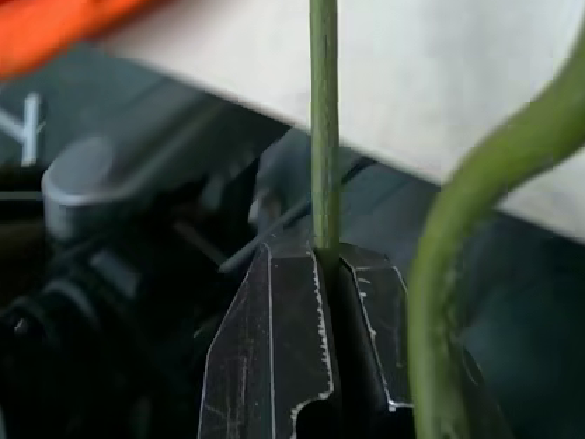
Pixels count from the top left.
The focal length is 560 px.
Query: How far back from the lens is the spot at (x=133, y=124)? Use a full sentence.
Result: The camera sees the spot at (x=133, y=124) at a depth of 41.6 centimetres.
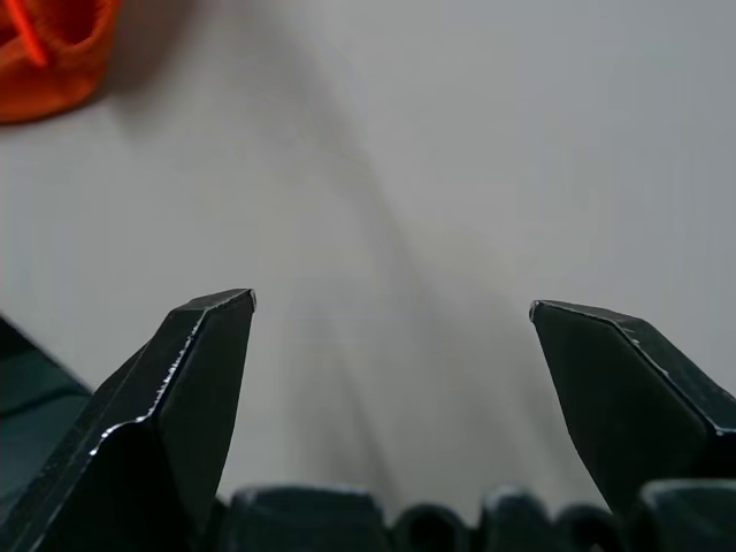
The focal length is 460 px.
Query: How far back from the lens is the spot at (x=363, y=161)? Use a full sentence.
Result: The camera sees the spot at (x=363, y=161) at a depth of 20.8 centimetres.
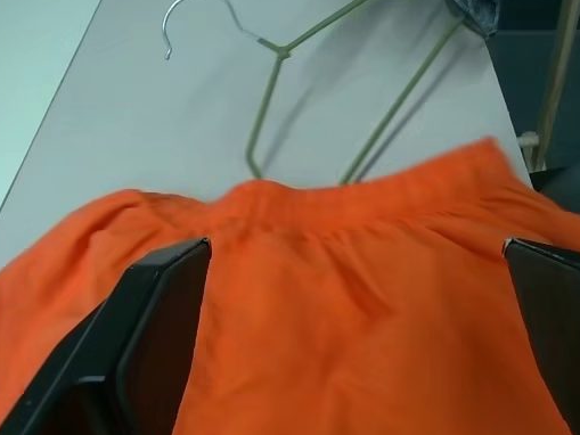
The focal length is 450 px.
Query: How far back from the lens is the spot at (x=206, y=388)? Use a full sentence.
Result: The camera sees the spot at (x=206, y=388) at a depth of 21.7 centimetres.
